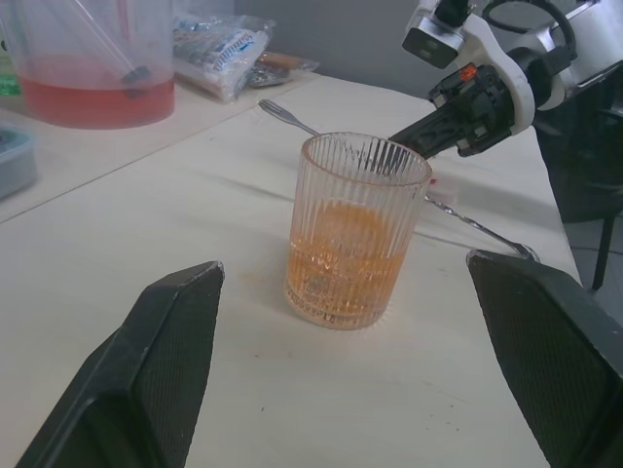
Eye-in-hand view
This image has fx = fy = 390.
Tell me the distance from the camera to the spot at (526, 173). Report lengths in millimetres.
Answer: 479 mm
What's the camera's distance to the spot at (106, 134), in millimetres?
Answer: 412 mm
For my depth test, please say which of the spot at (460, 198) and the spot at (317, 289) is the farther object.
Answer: the spot at (460, 198)
